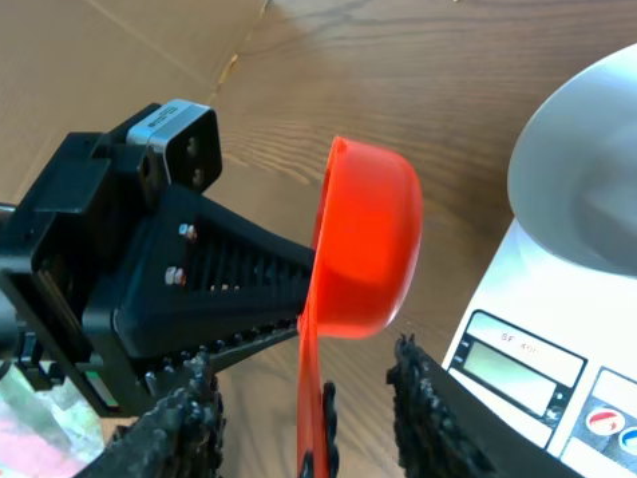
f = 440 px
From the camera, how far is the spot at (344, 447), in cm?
Around 33.1 cm.
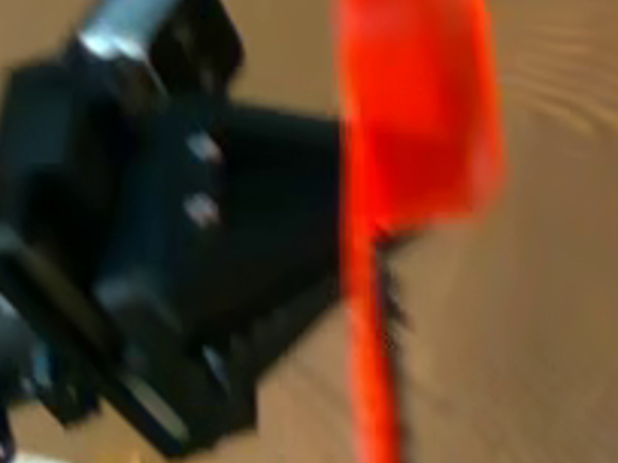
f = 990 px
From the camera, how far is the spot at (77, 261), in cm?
Around 23.4 cm.
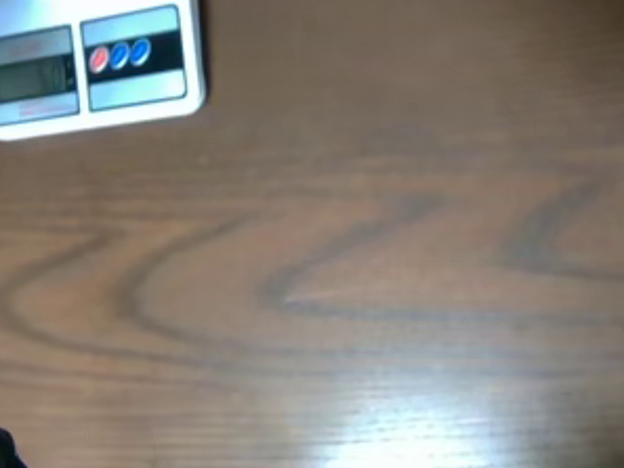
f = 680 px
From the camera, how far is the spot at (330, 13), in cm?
Around 39.1 cm.
